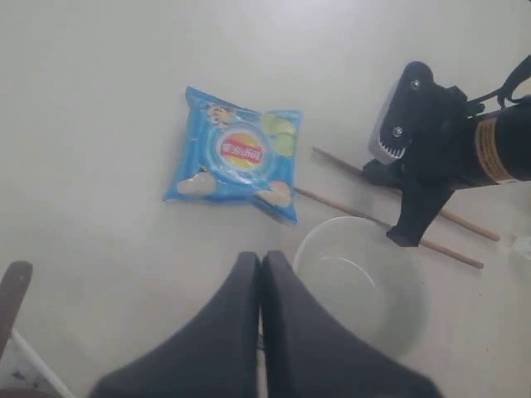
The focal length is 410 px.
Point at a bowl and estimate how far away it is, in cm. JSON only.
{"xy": [361, 282], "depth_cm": 38.9}
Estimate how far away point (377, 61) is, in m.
0.536
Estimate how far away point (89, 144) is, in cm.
38.8
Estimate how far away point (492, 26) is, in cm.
63.5
